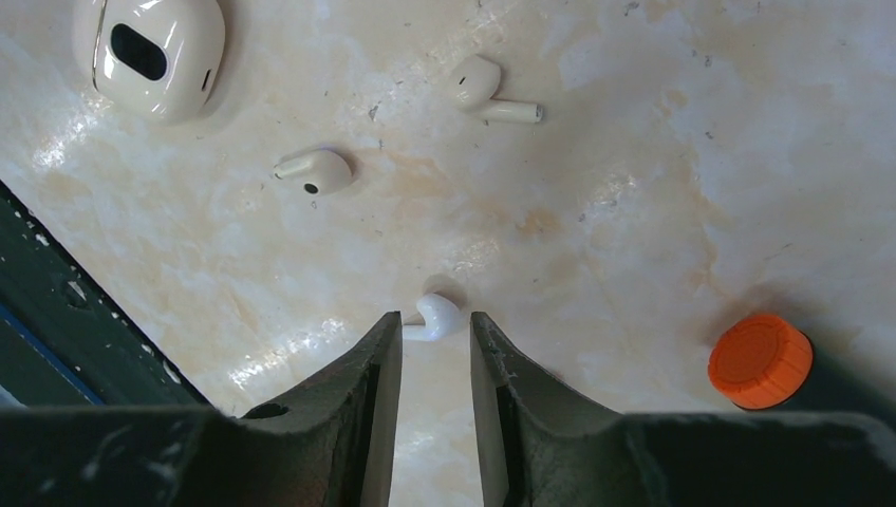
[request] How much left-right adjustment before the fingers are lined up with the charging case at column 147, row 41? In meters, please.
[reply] Approximately 0.092 m to the left.
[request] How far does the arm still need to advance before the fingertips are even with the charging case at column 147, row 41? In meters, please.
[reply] About 0.065 m along the axis.
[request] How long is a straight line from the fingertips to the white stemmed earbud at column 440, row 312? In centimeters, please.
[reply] 3.4 cm away.
